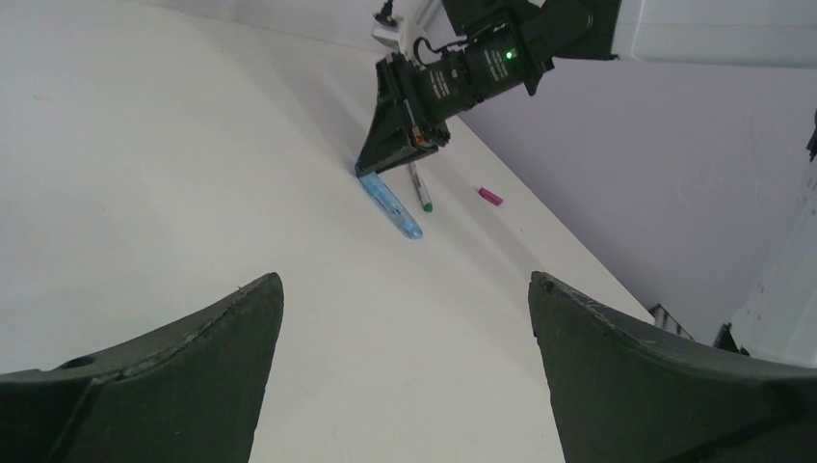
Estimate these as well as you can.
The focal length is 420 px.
What's the spacing between the jaw tips and the pen at x=424, y=192 (cm)? A rough figure will do. around 38 cm
